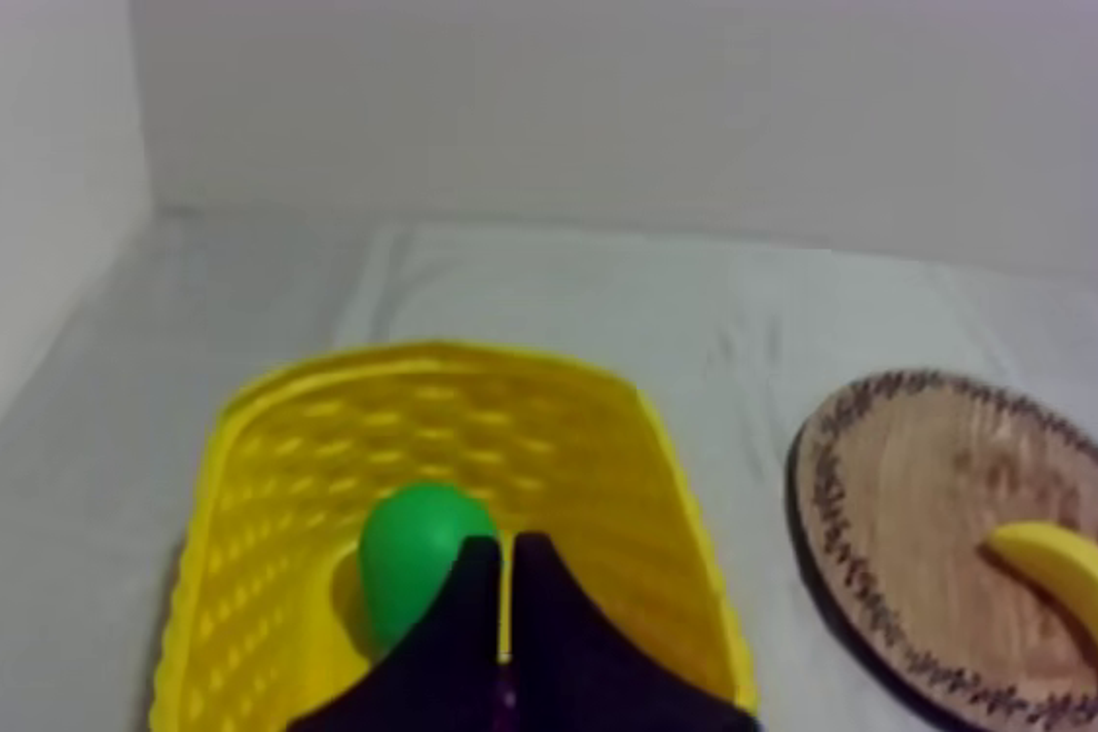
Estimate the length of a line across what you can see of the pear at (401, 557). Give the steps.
Actual size ~ 6.5 cm
Edge pixels: (361, 600), (462, 493)
Apparent size = sqrt((462 - 361)**2 + (600 - 493)**2) = 147 px
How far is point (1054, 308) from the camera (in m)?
0.606
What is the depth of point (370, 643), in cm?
32.1
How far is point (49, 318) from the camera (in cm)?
52.2
